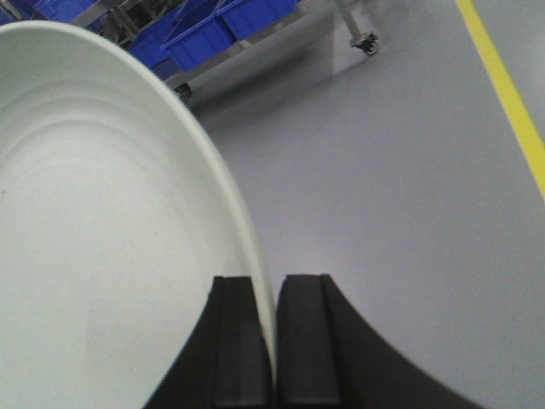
depth reading for the spot at pixel (291, 318): 9.5 cm.
the spot at pixel (339, 228) distance from the spot at pixel (106, 381): 136.7 cm.
camera range to the spot at pixel (468, 387): 99.3 cm.
the spot at pixel (499, 354) camera depth: 100.5 cm.
far object the spot at pixel (339, 228) vs the spot at pixel (480, 370): The spot at pixel (339, 228).
